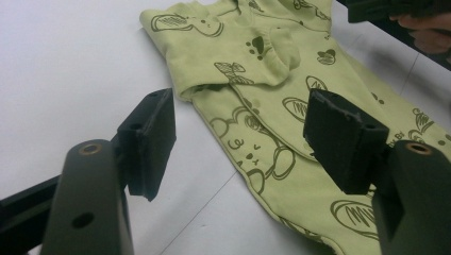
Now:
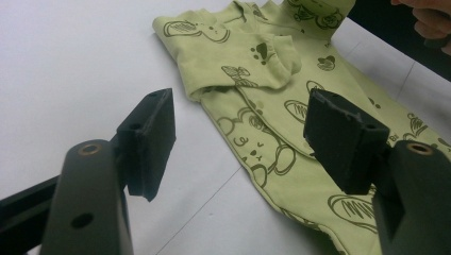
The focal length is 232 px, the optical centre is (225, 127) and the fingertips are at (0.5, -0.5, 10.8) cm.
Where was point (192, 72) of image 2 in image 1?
[182, 70]
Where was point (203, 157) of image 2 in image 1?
[195, 162]
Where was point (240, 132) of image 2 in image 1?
[235, 134]
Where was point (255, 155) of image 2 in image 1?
[252, 159]
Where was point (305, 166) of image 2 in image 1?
[306, 169]
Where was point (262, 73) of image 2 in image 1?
[258, 69]
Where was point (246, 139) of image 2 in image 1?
[241, 142]
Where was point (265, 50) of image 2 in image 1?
[261, 44]
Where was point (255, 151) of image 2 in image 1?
[252, 154]
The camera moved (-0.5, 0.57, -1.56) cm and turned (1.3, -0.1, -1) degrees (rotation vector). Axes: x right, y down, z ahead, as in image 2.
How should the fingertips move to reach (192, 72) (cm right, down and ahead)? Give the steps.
In image 1: (182, 70)
Lens distortion: small
With the camera's turn undone = (182, 70) rotated by (-1.3, 0.1, 1) degrees = (184, 75)
Parallax in x = 184 − 192 = -8 px, too small to triangulate
Estimated depth ≈ 21.2 cm
Right of the camera = (x − centre x) × depth ÷ focal length = (192 − 225) × 21.2 ÷ 232 = -3.0 cm
Down from the camera = (y − centre y) × depth ÷ focal length = (72 − 127) × 21.2 ÷ 232 = -5.0 cm
From the fingertips = (right, down, depth) − fingertips = (-3.0, -5.0, 21.2) − (0.5, -0.5, 10.8) = (-3.5, -4.5, 10.4) cm
Would closing now pinch that exact spot? no
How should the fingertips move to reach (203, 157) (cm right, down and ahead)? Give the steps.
In image 1: (195, 162)
Lens distortion: small, but the point shifts too little to triangulate reliably
Estimated depth ≈ 19.4 cm
Right of the camera = (x − centre x) × depth ÷ focal length = (203 − 225) × 19.4 ÷ 232 = -1.8 cm
Down from the camera = (y − centre y) × depth ÷ focal length = (157 − 127) × 19.4 ÷ 232 = 2.5 cm
From the fingertips = (right, down, depth) − fingertips = (-1.8, 2.5, 19.4) − (0.5, -0.5, 10.8) = (-2.3, 3.0, 8.6) cm
Would closing now pinch that exact spot? no
